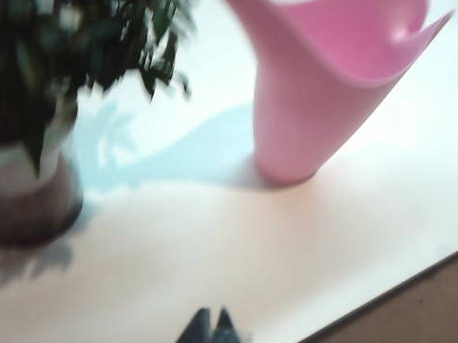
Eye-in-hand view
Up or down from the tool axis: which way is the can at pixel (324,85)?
down
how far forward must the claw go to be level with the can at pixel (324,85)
0.277 meters
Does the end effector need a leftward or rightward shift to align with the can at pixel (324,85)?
right
